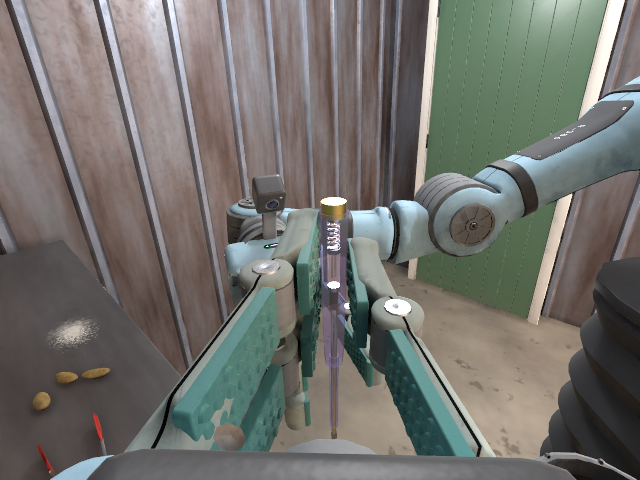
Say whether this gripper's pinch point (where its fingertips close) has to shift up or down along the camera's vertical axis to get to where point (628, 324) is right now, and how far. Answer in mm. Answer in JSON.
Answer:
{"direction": "down", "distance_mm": 63}

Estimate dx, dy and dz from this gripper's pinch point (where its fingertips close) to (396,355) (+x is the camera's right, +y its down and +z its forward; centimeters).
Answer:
(1.4, 1.5, -4.8)

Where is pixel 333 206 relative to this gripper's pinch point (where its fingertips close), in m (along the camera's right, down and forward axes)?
(0.000, -0.027, -0.008)

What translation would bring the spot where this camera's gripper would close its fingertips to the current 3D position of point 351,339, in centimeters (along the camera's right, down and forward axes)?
(1.4, 4.6, 7.2)

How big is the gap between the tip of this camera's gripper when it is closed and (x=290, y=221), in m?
0.027

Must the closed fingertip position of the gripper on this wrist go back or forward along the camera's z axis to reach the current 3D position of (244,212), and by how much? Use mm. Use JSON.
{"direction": "forward", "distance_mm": 230}

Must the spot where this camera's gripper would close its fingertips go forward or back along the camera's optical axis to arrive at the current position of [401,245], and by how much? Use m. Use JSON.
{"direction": "forward", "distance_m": 0.246}

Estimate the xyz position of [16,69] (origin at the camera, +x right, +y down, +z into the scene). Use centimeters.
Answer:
(-95.1, -53.4, 104.7)

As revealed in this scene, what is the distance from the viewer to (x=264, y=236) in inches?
11.80

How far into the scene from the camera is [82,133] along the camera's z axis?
120.8cm

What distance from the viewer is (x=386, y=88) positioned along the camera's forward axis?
2.415 metres

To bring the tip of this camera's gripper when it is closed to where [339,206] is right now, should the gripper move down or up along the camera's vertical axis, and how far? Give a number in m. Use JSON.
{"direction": "up", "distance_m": 0.027}

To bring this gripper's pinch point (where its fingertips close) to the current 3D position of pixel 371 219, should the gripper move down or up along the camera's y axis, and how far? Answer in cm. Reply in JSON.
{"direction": "up", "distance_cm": 3.8}

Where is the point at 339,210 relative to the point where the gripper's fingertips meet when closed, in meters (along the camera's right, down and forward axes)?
(0.002, -0.025, -0.006)

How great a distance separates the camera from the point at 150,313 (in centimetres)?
156.3

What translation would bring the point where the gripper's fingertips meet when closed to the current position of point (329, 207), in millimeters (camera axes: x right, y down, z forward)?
(-2, -26, -7)

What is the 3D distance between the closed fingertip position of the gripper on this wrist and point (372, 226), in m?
0.250
